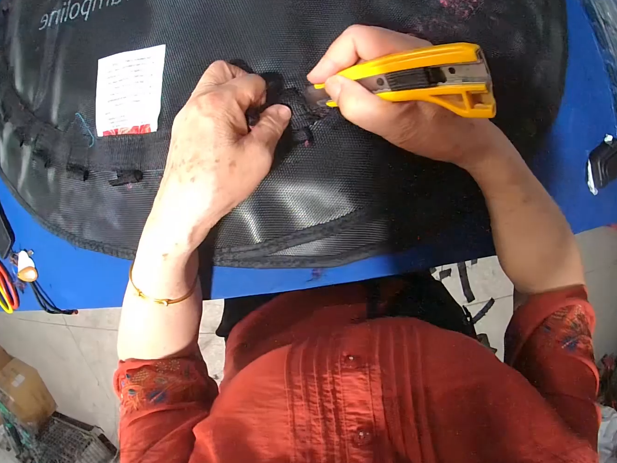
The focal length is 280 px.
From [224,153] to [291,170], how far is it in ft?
0.280

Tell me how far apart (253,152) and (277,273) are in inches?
5.27

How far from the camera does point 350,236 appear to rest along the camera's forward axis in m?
0.267

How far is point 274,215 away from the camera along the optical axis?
0.253 meters

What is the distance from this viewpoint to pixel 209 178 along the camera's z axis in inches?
6.48

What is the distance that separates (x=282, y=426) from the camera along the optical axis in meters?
0.163

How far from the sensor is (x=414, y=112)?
0.158 m

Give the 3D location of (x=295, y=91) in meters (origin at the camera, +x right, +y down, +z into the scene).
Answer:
(-0.009, -0.120, 0.222)

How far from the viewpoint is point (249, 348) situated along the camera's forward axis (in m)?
0.335

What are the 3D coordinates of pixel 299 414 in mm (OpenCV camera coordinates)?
(-4, 128, 169)

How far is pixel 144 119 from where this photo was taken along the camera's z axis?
0.220 m

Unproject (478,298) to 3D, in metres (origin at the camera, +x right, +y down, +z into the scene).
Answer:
(0.751, 0.278, 1.049)

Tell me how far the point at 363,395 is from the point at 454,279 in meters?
1.030

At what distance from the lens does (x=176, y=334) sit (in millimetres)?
246

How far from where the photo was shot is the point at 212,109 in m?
0.160

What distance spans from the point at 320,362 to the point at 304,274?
9.4 cm
